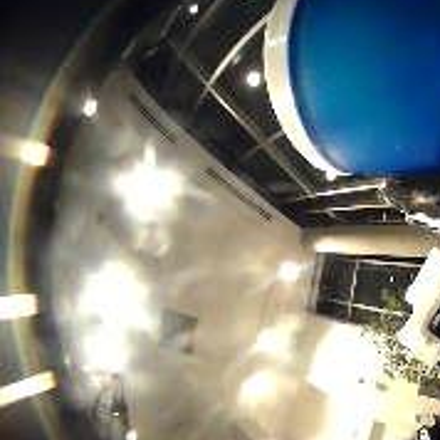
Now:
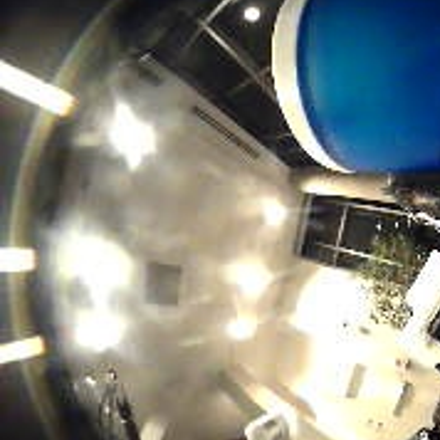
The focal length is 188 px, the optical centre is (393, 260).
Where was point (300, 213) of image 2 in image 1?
[313, 271]
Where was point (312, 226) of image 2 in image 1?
[325, 283]
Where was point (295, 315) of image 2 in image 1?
[310, 371]
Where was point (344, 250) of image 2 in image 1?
[356, 305]
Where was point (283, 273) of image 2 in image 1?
[298, 329]
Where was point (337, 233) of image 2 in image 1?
[349, 290]
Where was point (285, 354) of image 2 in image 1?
[299, 410]
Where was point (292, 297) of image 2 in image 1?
[308, 354]
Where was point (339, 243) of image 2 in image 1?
[352, 299]
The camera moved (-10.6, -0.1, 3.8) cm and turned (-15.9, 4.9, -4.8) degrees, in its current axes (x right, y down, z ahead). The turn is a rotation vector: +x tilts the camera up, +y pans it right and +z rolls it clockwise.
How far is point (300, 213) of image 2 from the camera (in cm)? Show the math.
In image 1: (313, 271)
Lens distortion: too large to triangulate
Depth by eye ~ 394.9 cm
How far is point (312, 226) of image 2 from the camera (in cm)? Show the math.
In image 1: (325, 283)
Lens distortion: too large to triangulate
Depth by eye ~ 407.4 cm
